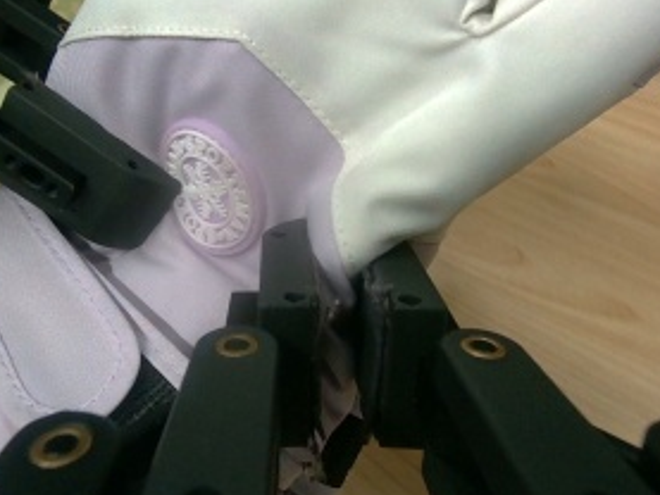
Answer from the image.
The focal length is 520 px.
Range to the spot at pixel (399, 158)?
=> Maybe 8.7 cm.
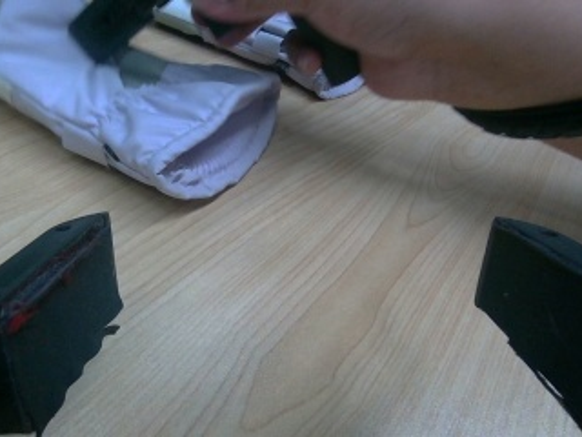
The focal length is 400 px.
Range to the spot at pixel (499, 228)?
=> Maybe 8.7 cm.
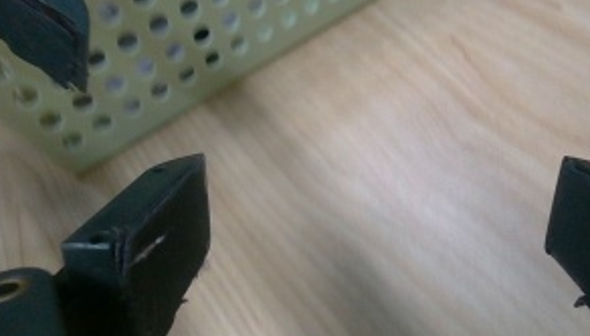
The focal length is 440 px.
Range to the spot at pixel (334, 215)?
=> Maybe 18.6 cm.
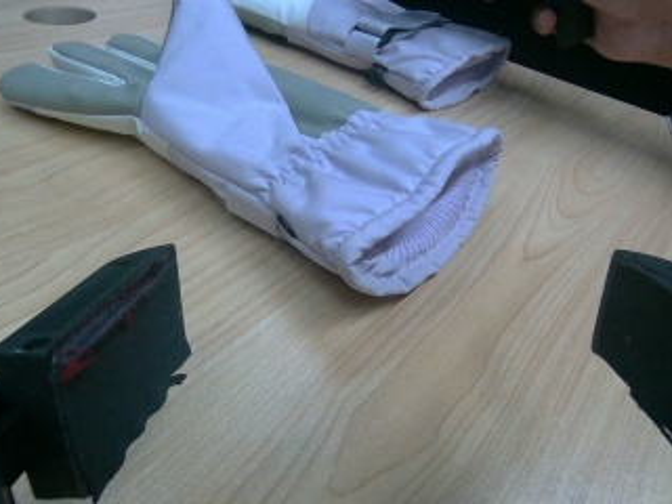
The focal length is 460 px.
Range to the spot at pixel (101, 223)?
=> Maybe 18.5 cm.
